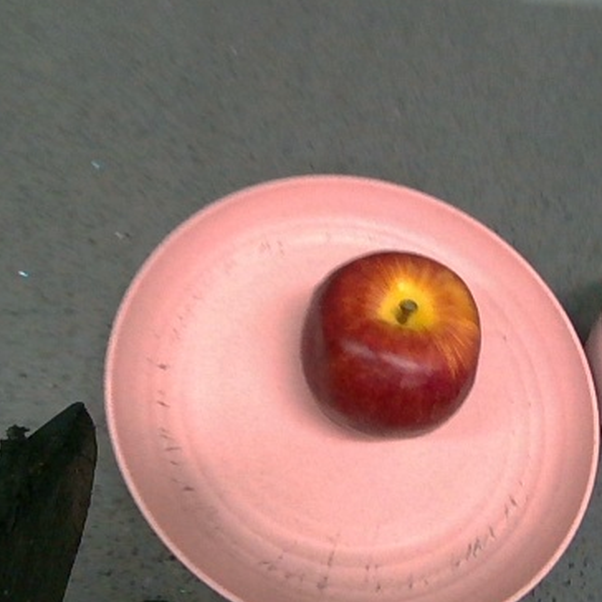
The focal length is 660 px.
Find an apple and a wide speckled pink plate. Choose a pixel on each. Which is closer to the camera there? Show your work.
Apple: at (392, 334), depth ~ 25.9 cm
Wide speckled pink plate: at (344, 536), depth ~ 28.7 cm
Depths: 25.9 < 28.7
Answer: apple
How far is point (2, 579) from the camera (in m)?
0.075
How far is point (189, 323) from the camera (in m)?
0.324
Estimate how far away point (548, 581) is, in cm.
29.7
